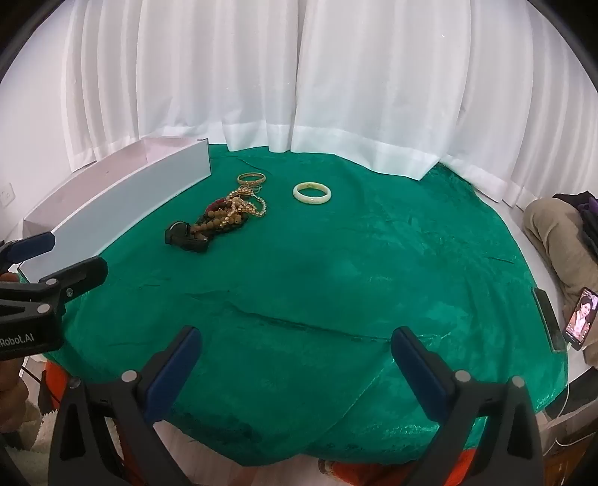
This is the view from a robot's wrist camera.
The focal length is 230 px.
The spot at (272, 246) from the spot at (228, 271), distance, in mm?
I'd say 85 mm.

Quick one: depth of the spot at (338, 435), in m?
Roughly 0.180 m from the viewpoint.

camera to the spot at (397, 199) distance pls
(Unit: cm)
Its depth is about 52.2 cm.

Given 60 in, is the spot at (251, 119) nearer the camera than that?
yes

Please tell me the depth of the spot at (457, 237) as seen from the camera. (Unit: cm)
Its depth is about 43.2 cm.

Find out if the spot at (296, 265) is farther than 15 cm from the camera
yes

